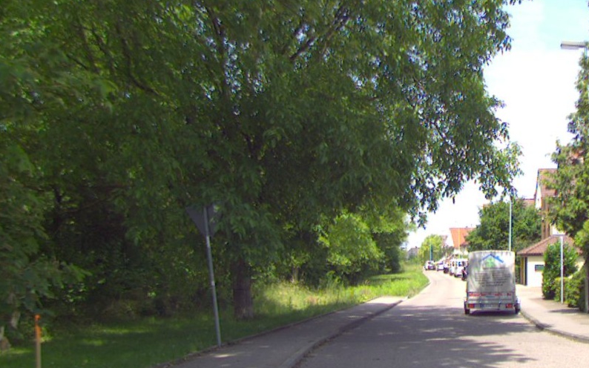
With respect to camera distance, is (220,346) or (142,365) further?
(220,346)

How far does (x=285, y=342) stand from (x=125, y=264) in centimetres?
1864

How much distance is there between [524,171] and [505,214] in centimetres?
5349

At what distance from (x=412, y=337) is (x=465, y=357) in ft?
11.7

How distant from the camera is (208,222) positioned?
556 inches

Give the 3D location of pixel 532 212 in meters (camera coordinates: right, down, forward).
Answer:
(23.36, 2.58, 70.17)

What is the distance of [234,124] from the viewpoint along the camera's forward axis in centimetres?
1679

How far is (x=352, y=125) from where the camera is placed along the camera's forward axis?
15631mm

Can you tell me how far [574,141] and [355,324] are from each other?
8.42m

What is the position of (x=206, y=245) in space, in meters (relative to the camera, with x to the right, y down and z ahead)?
(-1.97, 1.39, 17.17)

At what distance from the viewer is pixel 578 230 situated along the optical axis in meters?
21.1

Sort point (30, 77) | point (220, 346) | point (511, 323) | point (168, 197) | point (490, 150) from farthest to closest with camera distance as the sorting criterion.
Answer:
point (511, 323) > point (490, 150) > point (168, 197) > point (220, 346) > point (30, 77)

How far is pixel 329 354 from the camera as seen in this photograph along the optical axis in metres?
13.3

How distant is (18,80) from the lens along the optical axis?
524 centimetres

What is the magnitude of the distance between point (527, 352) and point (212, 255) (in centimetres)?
735

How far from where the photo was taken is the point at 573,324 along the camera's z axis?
1739cm

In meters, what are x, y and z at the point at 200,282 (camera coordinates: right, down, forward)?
(-3.76, 3.86, 30.29)

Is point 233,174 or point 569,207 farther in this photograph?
point 569,207

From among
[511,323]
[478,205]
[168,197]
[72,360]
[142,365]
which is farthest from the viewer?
[478,205]

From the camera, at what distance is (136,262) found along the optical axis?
105 ft

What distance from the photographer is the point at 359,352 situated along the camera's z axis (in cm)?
1361

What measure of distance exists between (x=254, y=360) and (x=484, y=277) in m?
14.0

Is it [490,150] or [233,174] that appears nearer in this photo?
[233,174]
